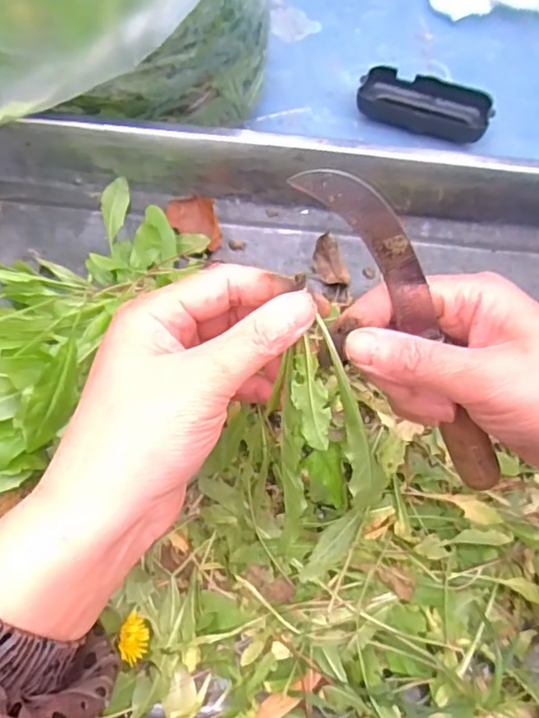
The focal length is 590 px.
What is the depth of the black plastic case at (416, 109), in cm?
51.2
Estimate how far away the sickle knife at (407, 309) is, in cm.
26.4
